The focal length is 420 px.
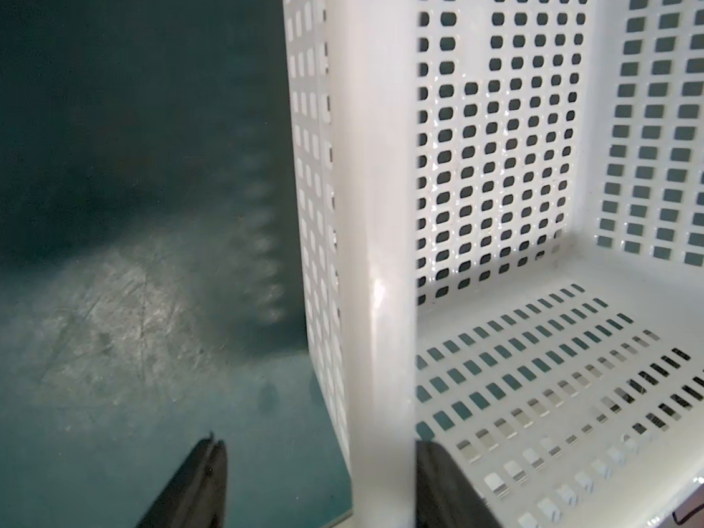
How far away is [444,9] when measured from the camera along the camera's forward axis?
0.556ft

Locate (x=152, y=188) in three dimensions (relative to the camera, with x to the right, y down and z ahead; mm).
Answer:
(-67, -24, 135)

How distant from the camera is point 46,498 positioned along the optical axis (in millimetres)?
147

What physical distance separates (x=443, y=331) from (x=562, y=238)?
0.102m

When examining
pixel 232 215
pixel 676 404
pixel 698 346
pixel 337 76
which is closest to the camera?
pixel 337 76

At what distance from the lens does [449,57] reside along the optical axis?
0.178 m

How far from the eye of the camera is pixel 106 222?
0.130 metres

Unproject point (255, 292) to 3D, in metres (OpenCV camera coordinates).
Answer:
(-0.039, 0.010, 0.168)

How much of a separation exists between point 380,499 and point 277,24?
0.451ft

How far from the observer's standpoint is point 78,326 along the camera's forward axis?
0.444 ft

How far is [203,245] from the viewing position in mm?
150

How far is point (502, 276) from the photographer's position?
0.243 meters

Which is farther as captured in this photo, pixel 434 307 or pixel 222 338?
pixel 434 307

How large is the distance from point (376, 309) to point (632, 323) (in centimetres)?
22.8

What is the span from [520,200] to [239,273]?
15.7cm

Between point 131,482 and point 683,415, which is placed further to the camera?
point 683,415

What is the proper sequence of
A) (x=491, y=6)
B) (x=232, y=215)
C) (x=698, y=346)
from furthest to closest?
(x=698, y=346) → (x=491, y=6) → (x=232, y=215)

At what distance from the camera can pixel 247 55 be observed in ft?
0.455

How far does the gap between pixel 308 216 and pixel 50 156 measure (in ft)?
0.264

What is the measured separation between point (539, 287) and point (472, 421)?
98 mm

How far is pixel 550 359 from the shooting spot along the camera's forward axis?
217 mm

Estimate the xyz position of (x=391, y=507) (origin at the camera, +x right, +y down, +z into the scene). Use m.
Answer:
(0.006, 0.039, 0.076)

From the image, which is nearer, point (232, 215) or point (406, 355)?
point (406, 355)
